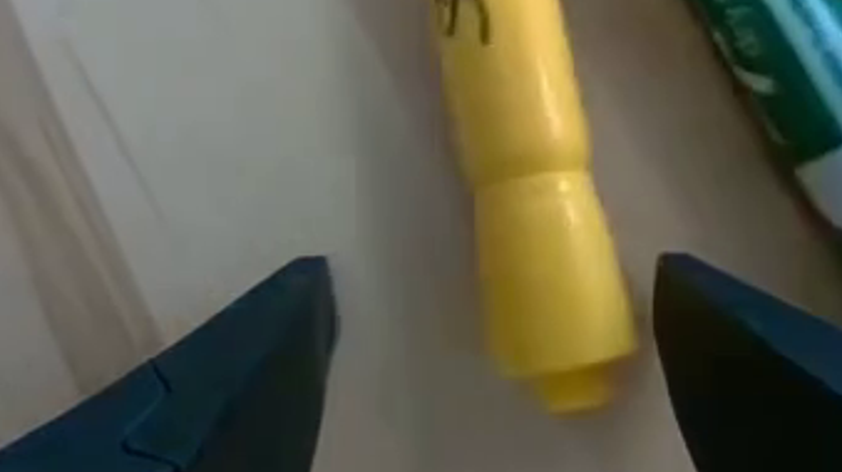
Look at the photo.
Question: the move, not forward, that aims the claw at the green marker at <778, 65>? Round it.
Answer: right 3 centimeters; up 3 centimeters

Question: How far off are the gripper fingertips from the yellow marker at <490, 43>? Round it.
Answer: 3 centimeters

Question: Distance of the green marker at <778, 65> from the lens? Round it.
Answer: 10 centimeters

